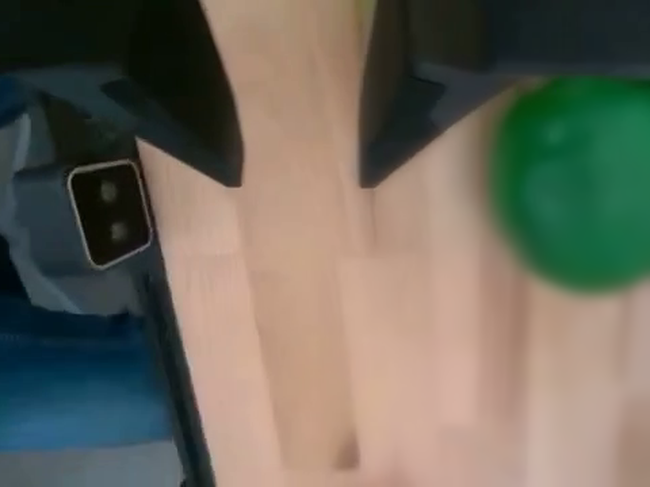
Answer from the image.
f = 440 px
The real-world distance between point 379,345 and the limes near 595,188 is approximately 13 cm.
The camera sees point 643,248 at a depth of 15 cm.
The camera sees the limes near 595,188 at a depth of 14 cm.
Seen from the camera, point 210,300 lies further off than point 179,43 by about 16 cm.
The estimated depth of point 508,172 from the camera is 15 cm.
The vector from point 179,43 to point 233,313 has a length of 17 cm.
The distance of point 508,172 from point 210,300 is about 16 cm.
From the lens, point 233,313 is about 23 cm away.
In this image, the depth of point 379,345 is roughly 23 cm.
